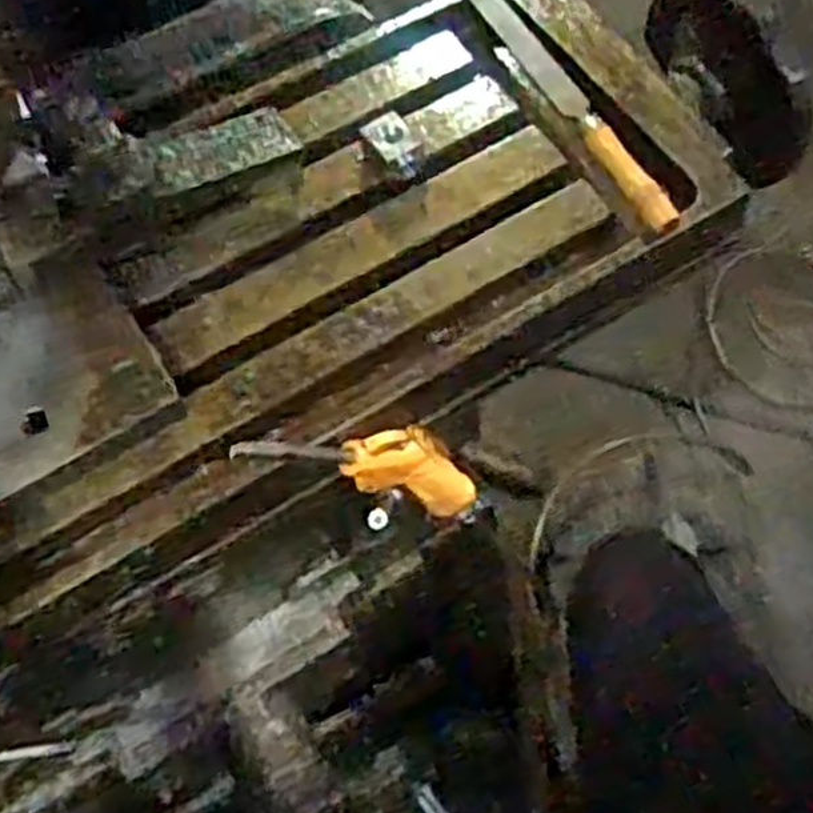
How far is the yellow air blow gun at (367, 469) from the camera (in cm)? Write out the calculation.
Opposite edges: (238, 444), (470, 513)
Actual span ≈ 12.8 cm
Span in the image = sqrt((470 - 238)^2 + (513 - 444)^2) = 242 px
Focal length ≈ 1020 px
Distance from the camera = focal length * actual span / span in the image = 1020 * 12.8 / 242 = 54.0 cm
